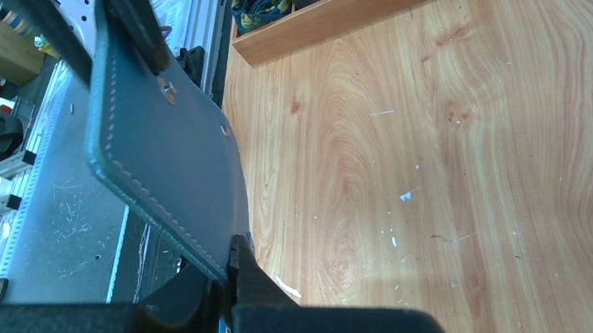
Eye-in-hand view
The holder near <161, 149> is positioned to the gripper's left.
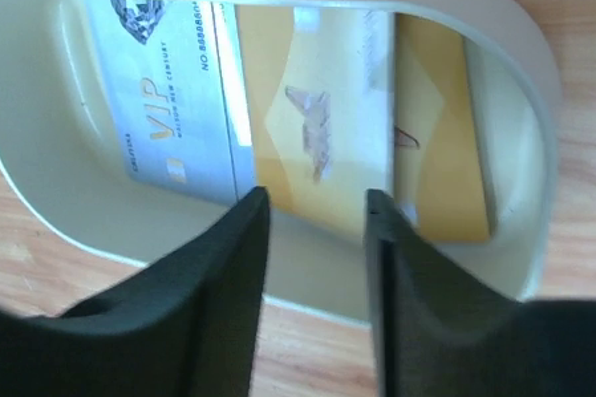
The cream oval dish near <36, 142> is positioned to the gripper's left.
